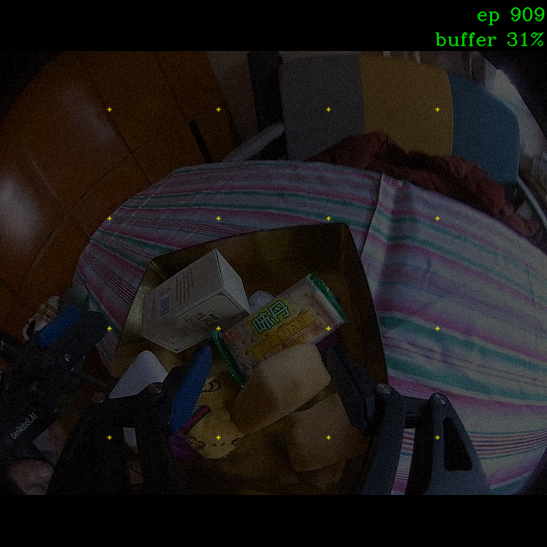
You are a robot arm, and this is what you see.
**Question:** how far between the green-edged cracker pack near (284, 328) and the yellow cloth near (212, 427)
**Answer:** 10.0 centimetres

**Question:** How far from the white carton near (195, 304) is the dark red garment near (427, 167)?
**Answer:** 56.6 centimetres

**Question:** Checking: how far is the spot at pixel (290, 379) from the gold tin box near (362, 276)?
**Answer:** 11.0 centimetres

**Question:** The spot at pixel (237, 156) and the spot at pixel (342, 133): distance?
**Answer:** 46.8 centimetres

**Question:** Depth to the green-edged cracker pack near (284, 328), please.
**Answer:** 16.8 centimetres

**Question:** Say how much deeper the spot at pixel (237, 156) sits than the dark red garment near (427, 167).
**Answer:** 28.1 centimetres

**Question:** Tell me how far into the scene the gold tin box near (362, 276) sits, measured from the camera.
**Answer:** 17.5 centimetres

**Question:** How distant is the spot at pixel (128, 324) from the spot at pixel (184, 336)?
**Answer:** 10.7 centimetres

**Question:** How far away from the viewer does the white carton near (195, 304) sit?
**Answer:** 16.0 centimetres

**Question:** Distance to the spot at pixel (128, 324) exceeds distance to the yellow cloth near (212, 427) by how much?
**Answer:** 9.2 centimetres

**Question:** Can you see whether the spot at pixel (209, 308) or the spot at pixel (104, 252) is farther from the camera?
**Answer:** the spot at pixel (104, 252)

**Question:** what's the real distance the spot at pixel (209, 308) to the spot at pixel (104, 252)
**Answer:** 55.3 centimetres

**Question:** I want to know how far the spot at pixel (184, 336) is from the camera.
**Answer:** 18.6 centimetres

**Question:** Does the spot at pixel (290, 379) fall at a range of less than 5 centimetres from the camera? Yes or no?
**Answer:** no

